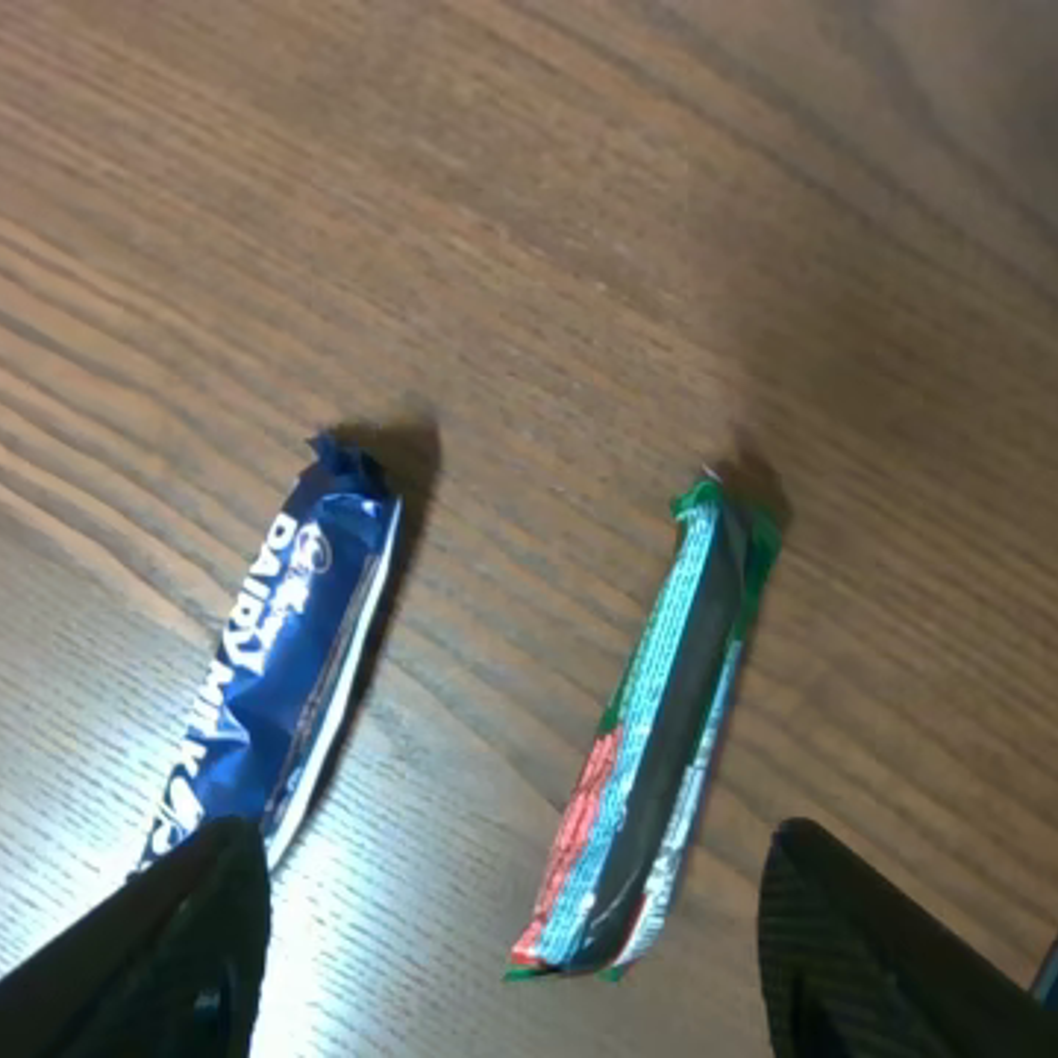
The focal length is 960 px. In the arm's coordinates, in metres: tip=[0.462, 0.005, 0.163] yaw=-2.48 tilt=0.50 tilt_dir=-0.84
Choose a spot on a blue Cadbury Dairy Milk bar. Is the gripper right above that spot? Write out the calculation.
Blue Cadbury Dairy Milk bar: pixel (268, 706)
Going straight down, the gripper lands at: (522, 676)
Error right in the image ≈ -0.065 m
Error up in the image ≈ -0.007 m
Image right, in the arm's axes = (cos(yaw), sin(yaw)) = (cos(-2.48), sin(-2.48)) = (-0.789, -0.614)
Image up, in the arm's axes = (-sin(yaw), cos(yaw)) = (0.614, -0.789)
Move = error right × image right + error up × image up = -0.065 × (-0.789, -0.614) + (-0.007) × (0.614, -0.789) = (0.047, 0.045) m
New position = tip + move = (0.462, 0.005) + (0.047, 0.045) = (0.509, 0.050) m
Distance to move = √(0.047² + 0.045²) = 0.065 m
Lined up (within 0.02 m)? 0.065 ≥ 0.02, so no
